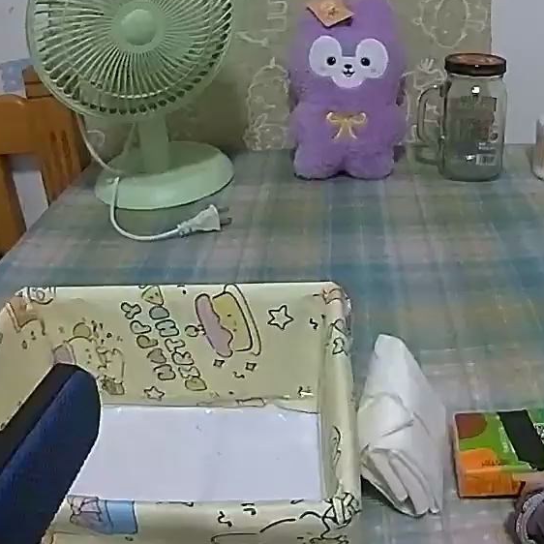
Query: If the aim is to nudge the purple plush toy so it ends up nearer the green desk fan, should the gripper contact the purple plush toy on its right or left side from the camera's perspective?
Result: Right.
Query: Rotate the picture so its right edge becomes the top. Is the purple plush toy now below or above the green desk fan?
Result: Above.
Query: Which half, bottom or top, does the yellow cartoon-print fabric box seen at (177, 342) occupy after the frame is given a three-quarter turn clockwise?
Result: Bottom.
